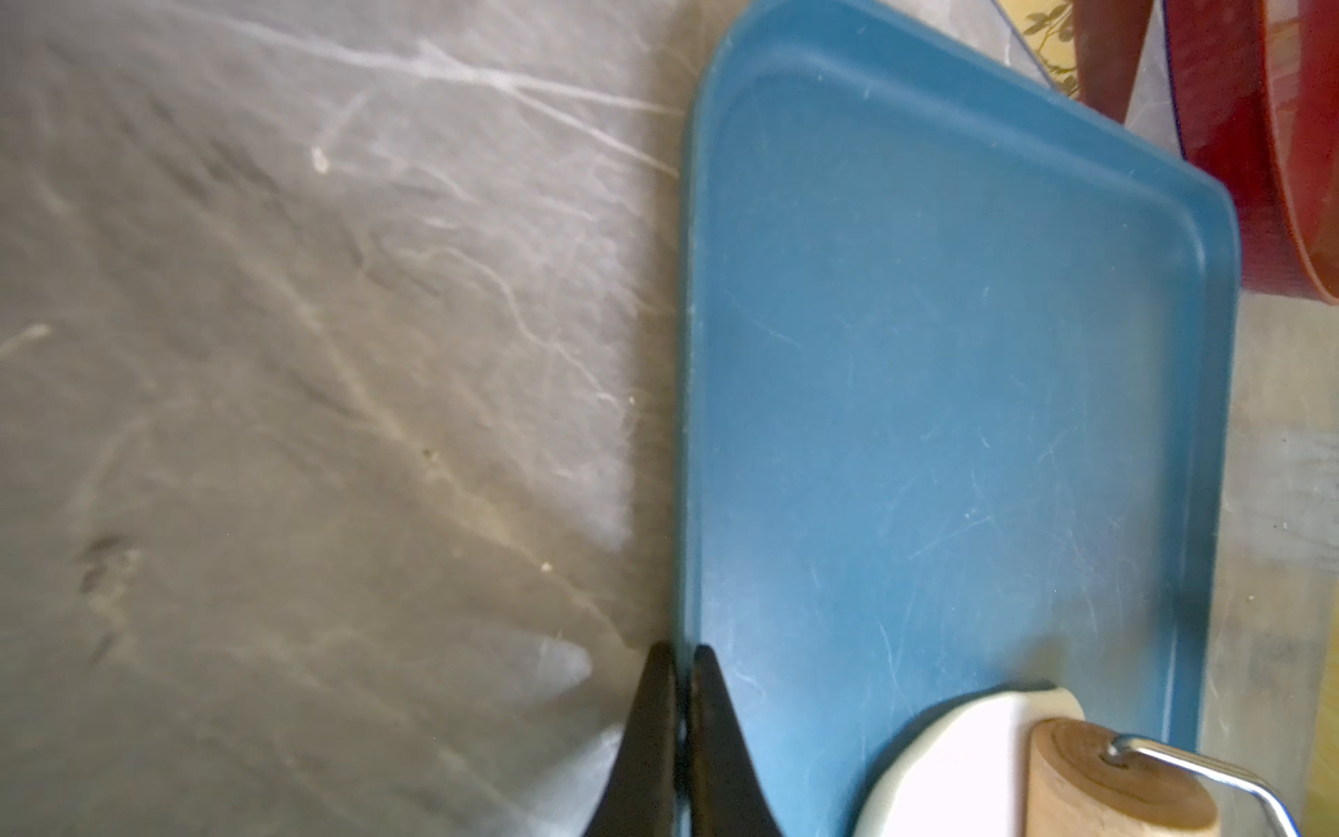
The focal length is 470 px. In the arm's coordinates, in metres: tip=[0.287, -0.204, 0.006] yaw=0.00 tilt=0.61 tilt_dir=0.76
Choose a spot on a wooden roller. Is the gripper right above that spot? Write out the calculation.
Wooden roller: pixel (1137, 797)
Where the gripper would land: (671, 665)
Offset right in the image ~ 0.133 m
Offset up in the image ~ -0.056 m
Image right, in the arm's axes = (cos(yaw), sin(yaw)) = (cos(0.00), sin(0.00)) = (1.000, 0.000)
Image up, in the arm's axes = (-sin(yaw), cos(yaw)) = (0.000, 1.000)
Move = offset right * image right + offset up * image up = 0.133 * (1.000, 0.000) + (-0.056) * (0.000, 1.000) = (0.133, -0.056) m
Target = tip + move = (0.287, -0.204) + (0.133, -0.056) = (0.420, -0.260) m
Length of the move = sqrt(0.133**2 + (-0.056)**2) = 0.144 m
Lined up (within 0.02 m)? 0.144 >= 0.02, so no
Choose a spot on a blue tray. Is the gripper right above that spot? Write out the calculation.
Blue tray: pixel (964, 271)
Where the gripper would land: (671, 665)
Offset right in the image ~ 0.093 m
Offset up in the image ~ 0.083 m
Image right, in the arm's axes = (cos(yaw), sin(yaw)) = (cos(0.00), sin(0.00)) = (1.000, 0.000)
Image up, in the arm's axes = (-sin(yaw), cos(yaw)) = (0.000, 1.000)
Move = offset right * image right + offset up * image up = 0.093 * (1.000, 0.000) + 0.083 * (0.000, 1.000) = (0.093, 0.083) m
Target = tip + move = (0.287, -0.204) + (0.093, 0.083) = (0.380, -0.121) m
Length of the move = sqrt(0.093**2 + 0.083**2) = 0.125 m
Lined up (within 0.02 m)? 0.125 >= 0.02, so no
